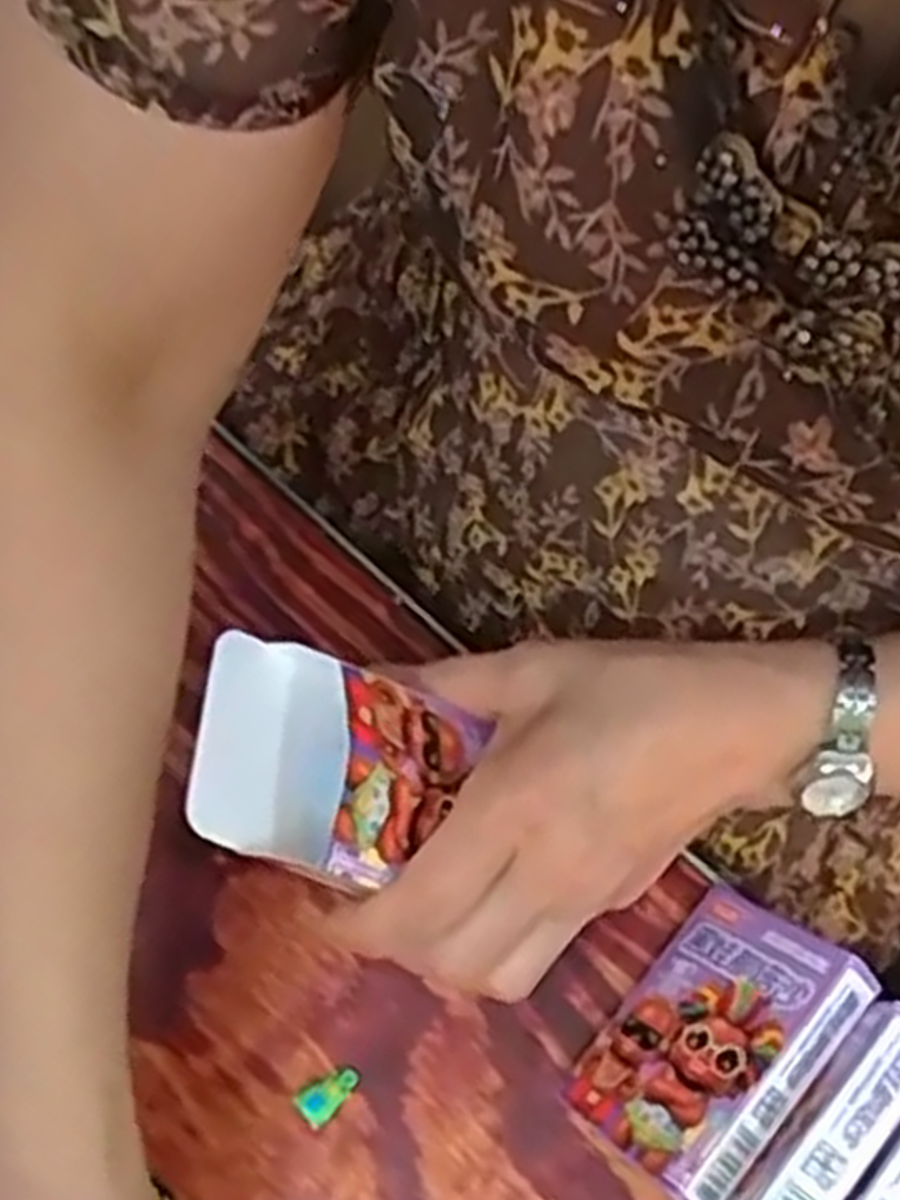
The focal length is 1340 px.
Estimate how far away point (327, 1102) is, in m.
0.454
